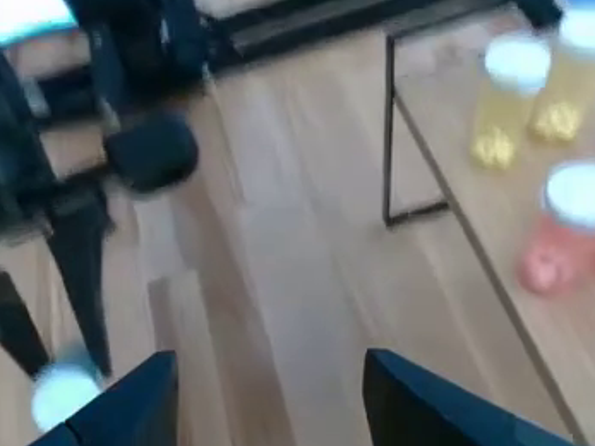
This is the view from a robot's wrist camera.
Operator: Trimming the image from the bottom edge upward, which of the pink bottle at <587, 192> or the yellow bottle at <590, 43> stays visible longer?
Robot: the yellow bottle
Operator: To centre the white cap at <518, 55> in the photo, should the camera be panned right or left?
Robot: right
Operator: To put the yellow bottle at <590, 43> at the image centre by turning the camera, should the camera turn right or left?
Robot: right
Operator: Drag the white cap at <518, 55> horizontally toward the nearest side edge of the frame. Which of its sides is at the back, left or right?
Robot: left
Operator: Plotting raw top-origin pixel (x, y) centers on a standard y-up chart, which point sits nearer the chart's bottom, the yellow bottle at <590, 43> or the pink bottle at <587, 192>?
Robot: the yellow bottle
